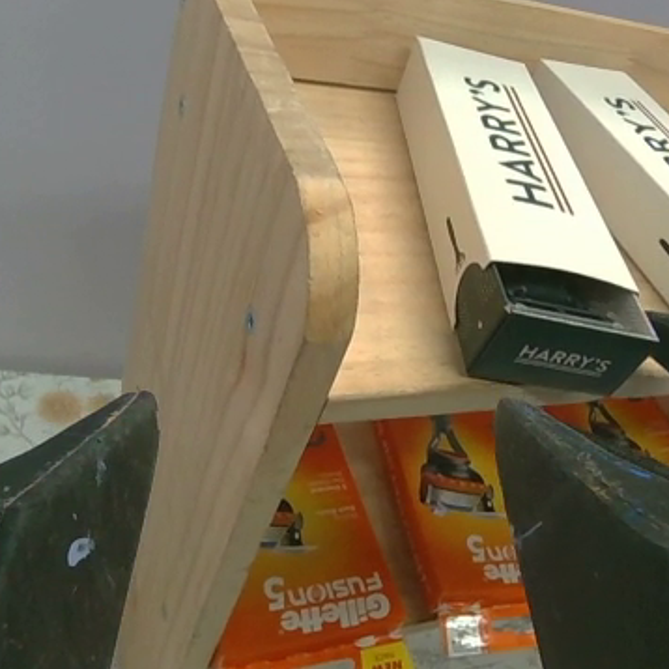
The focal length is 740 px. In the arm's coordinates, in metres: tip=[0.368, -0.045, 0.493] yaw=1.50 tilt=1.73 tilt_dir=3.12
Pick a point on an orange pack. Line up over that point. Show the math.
Orange pack: pixel (311, 636)
Where the gripper would land: (307, 450)
Error right in the image ≈ 0.061 m
Error up in the image ≈ 0.071 m (measured parallel to the ground, though from here the point appears below the landing spot)
Image right, in the arm's axes = (cos(yaw), sin(yaw)) = (cos(1.50), sin(1.50)) = (0.071, 0.997)
Image up, in the arm's axes = (-sin(yaw), cos(yaw)) = (-0.997, 0.071)
Move = error right × image right + error up × image up = 0.061 × (0.071, 0.997) + 0.071 × (-0.997, 0.071) = (-0.066, 0.066) m
Goal = tip + move = (0.368, -0.045) + (-0.066, 0.066) = (0.302, 0.021) m
Length of the move = √((-0.066)² + 0.066²) = 0.093 m
Lined up to begin with (within 0.02 m)? 0.093 ≥ 0.02, so no
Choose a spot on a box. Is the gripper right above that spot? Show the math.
Box: pixel (539, 290)
Where the gripper would land: (307, 450)
Error right in the image ≈ 0.076 m
Error up in the image ≈ 0.089 m
Image right, in the arm's axes = (cos(yaw), sin(yaw)) = (cos(1.50), sin(1.50)) = (0.071, 0.997)
Image up, in the arm's axes = (-sin(yaw), cos(yaw)) = (-0.997, 0.071)
Move = error right × image right + error up × image up = 0.076 × (0.071, 0.997) + 0.089 × (-0.997, 0.071) = (-0.083, 0.082) m
Goal = tip + move = (0.368, -0.045) + (-0.083, 0.082) = (0.285, 0.037) m
Length of the move = √((-0.083)² + 0.082²) = 0.117 m
Lined up (within 0.02 m)? 0.117 ≥ 0.02, so no
